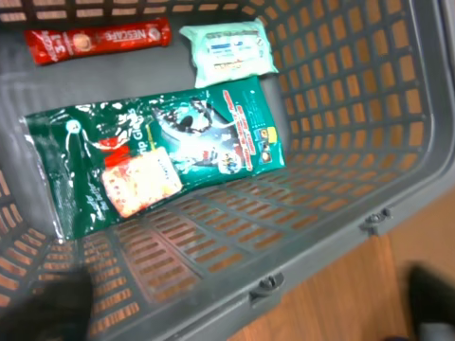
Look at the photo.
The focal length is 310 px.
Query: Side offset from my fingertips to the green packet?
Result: left 5.7 inches
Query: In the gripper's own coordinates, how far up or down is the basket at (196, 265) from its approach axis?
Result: down 3.1 inches
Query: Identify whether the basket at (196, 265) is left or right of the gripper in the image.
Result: left
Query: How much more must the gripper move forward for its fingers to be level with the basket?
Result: roughly 3.5 inches
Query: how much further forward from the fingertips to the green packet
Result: roughly 10.1 inches
